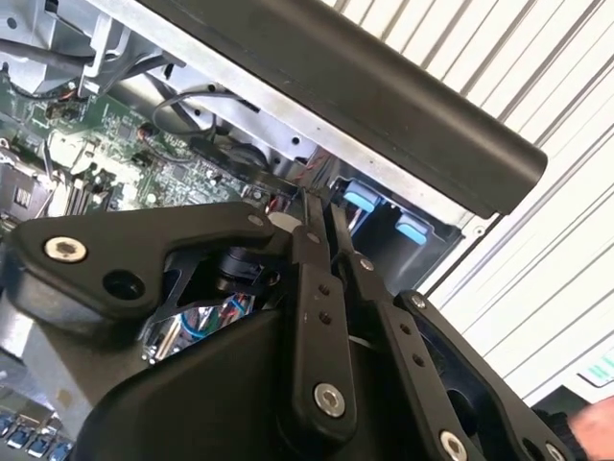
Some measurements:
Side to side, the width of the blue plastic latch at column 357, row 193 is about 1.6cm.
